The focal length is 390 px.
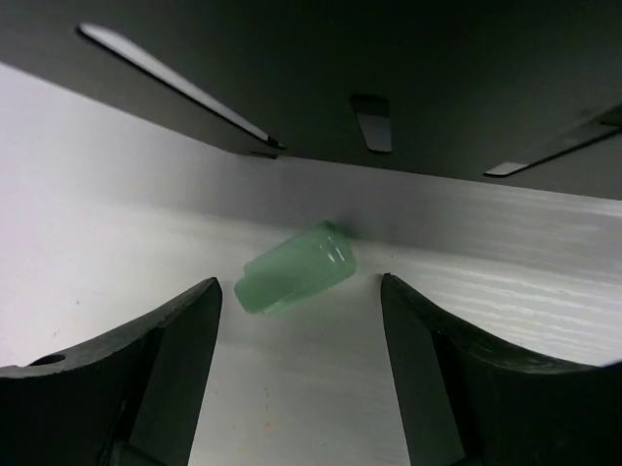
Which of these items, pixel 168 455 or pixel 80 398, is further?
pixel 168 455

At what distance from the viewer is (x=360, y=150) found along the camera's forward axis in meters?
0.105

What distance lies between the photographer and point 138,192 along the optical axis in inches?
6.84

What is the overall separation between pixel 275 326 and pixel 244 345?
0.64 inches

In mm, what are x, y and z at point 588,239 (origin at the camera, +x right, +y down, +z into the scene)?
(99, 2, 136)

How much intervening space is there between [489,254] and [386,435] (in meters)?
0.082

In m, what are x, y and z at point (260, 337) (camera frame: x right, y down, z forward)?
(-0.021, 0.044, 0.163)

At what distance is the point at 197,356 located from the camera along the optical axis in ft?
0.393

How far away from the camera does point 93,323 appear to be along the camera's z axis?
0.181 meters

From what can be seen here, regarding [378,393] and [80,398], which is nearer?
[80,398]

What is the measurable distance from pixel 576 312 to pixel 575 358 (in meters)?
0.017

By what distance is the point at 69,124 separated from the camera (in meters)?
0.180

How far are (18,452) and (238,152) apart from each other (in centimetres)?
11.9

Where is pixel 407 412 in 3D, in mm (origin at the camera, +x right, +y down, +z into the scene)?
(28, 51, 110)

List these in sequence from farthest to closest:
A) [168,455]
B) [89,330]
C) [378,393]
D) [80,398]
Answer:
[89,330] > [378,393] > [168,455] > [80,398]

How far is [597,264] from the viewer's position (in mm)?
136

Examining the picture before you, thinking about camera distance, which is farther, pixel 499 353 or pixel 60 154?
pixel 60 154

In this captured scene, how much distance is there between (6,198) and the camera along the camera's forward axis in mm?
189

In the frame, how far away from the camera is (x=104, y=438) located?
69 millimetres

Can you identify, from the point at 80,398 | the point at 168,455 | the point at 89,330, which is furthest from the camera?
the point at 89,330

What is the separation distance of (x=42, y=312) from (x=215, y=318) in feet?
0.344

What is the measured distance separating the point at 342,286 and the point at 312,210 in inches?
1.29

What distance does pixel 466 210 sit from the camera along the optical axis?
0.475 ft
